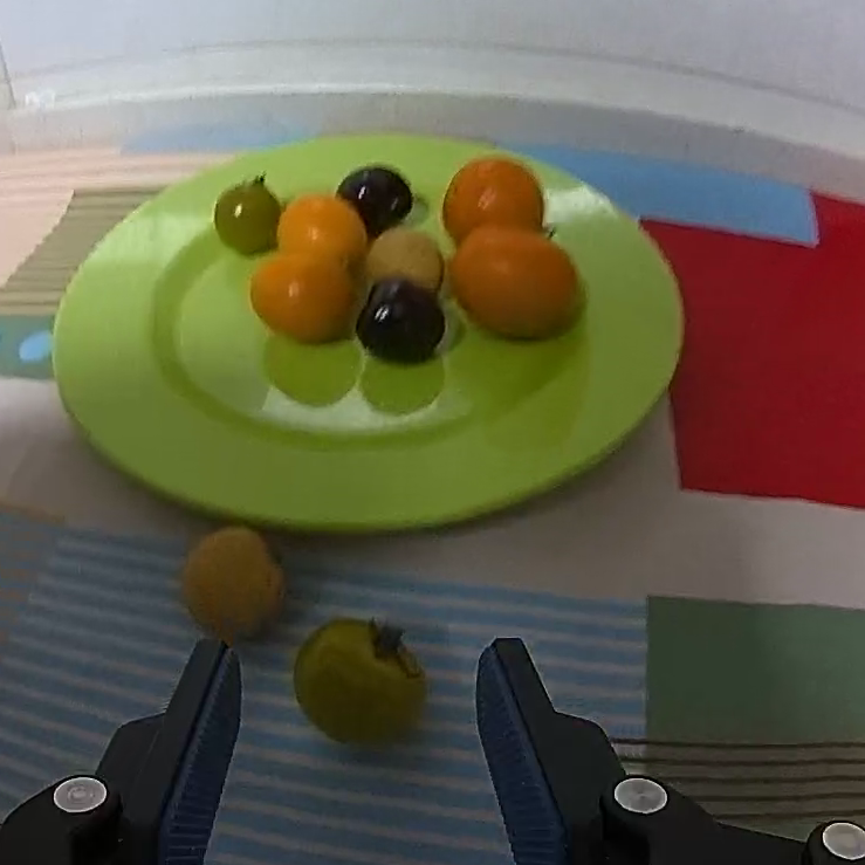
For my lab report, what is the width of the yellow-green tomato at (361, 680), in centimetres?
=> Approximately 2.9 cm.
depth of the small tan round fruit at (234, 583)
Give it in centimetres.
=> Around 16.5 cm.
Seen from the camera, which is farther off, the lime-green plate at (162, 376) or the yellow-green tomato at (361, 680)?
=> The lime-green plate is farther.
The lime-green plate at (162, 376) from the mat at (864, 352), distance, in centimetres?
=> Somewhere around 26.3 cm.
